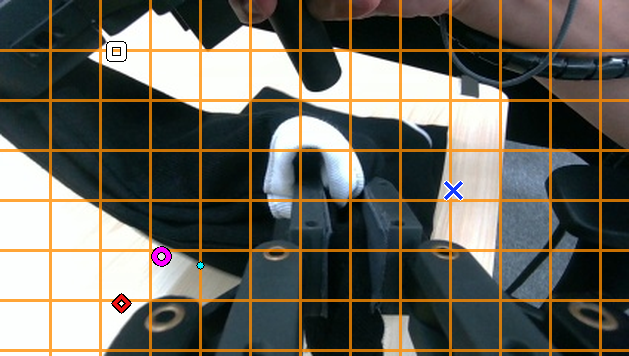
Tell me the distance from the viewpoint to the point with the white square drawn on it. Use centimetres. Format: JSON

{"answer_cm": 42.8}

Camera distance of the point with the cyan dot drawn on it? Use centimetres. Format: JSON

{"answer_cm": 22.5}

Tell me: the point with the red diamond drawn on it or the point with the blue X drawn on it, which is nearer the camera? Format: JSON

{"answer": "point with the red diamond drawn on it"}

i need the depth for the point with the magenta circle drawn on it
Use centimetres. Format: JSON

{"answer_cm": 22.7}

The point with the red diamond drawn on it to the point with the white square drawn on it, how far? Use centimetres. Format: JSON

{"answer_cm": 36.5}

